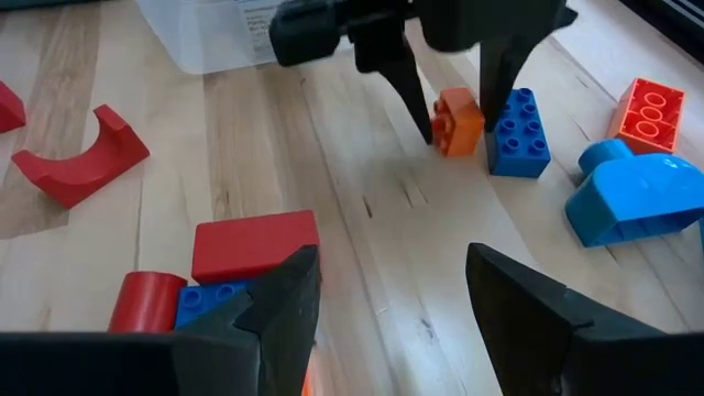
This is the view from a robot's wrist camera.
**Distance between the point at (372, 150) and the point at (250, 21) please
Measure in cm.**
~13.2 centimeters

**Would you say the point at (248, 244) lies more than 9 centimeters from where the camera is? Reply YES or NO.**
YES

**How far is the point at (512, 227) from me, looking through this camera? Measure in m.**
~0.214 meters

